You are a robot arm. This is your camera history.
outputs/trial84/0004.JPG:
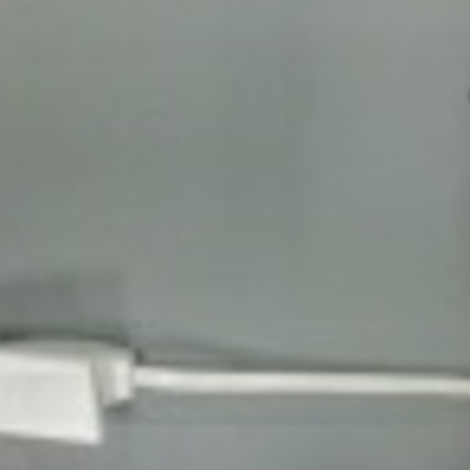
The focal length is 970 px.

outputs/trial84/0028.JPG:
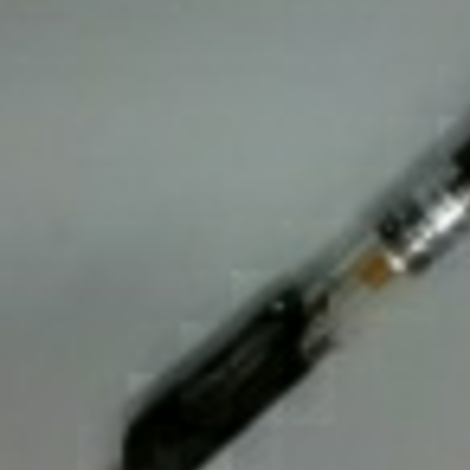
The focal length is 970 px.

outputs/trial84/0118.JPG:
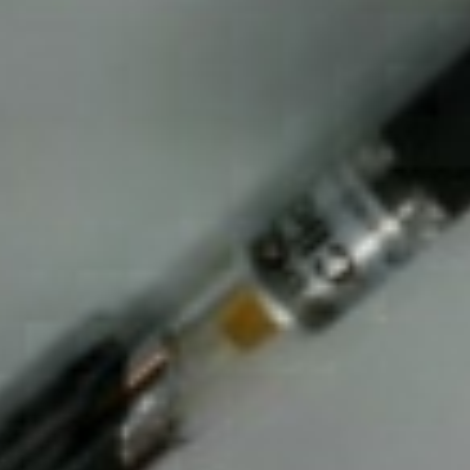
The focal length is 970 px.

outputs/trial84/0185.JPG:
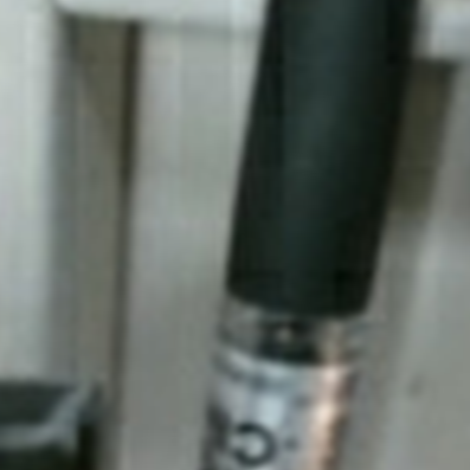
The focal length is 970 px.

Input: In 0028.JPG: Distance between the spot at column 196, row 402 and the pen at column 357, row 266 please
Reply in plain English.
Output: The spot at column 196, row 402 and the pen at column 357, row 266 sit about 1.6 inches from each other.
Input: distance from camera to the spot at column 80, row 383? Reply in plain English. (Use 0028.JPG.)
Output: The camera sees the spot at column 80, row 383 at a depth of 7.6 inches.
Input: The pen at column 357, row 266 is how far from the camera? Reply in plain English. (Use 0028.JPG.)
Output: Measured from the camera, the pen at column 357, row 266 is 6.8 inches away.
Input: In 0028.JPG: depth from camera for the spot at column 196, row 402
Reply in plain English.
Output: Seen from the camera, the spot at column 196, row 402 lies at a depth of 7.2 inches.
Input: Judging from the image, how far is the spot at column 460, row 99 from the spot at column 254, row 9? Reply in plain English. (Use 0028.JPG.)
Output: In the real scene, the spot at column 460, row 99 and the spot at column 254, row 9 are separated by 1.5 inches, point to point.
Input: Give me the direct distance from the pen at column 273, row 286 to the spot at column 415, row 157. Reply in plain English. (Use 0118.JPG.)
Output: The distance from the pen at column 273, row 286 to the spot at column 415, row 157 is 0.7 inches.
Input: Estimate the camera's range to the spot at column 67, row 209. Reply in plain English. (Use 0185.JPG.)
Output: Seen from the camera, the spot at column 67, row 209 lies at a depth of 3.5 inches.
